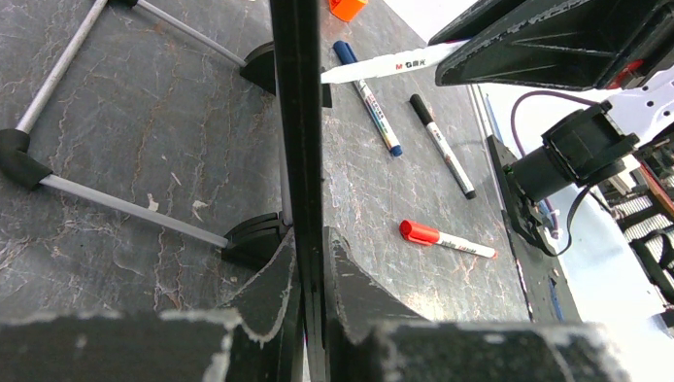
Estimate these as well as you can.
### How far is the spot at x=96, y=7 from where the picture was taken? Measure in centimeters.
The camera sees the spot at x=96, y=7 at a depth of 22.8 centimetres.

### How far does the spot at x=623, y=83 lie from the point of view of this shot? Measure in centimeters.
The spot at x=623, y=83 sits 21.0 centimetres from the camera.

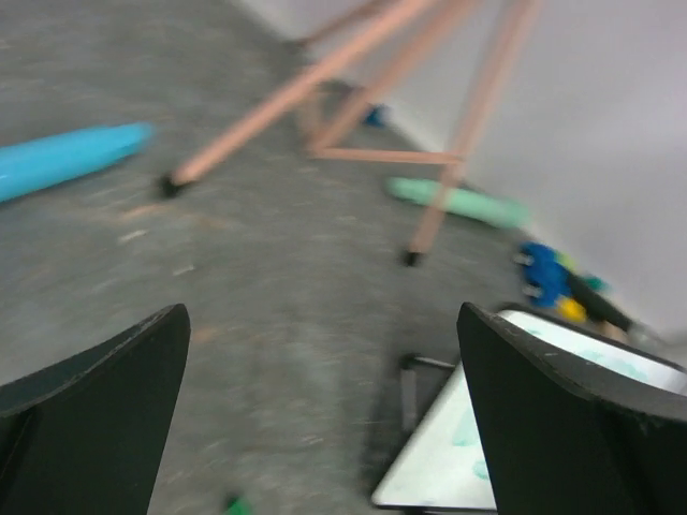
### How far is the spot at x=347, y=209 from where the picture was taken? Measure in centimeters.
The camera sees the spot at x=347, y=209 at a depth of 51.3 centimetres.

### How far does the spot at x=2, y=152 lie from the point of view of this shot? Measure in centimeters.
The spot at x=2, y=152 sits 29.7 centimetres from the camera.

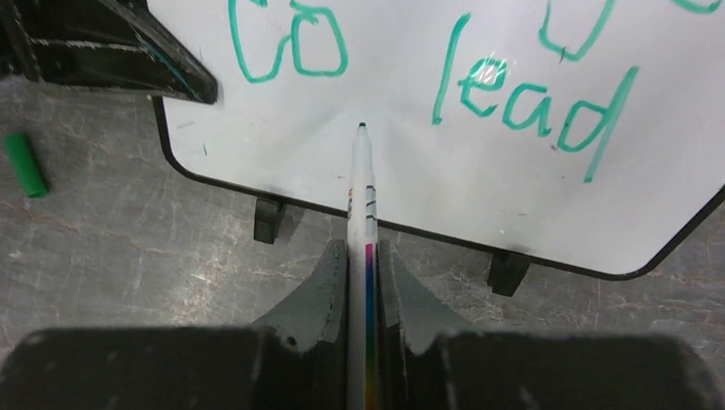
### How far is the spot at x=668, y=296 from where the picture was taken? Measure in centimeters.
The camera sees the spot at x=668, y=296 at a depth of 28.5 centimetres.

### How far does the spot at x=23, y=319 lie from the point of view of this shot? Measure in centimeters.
The spot at x=23, y=319 sits 27.7 centimetres from the camera.

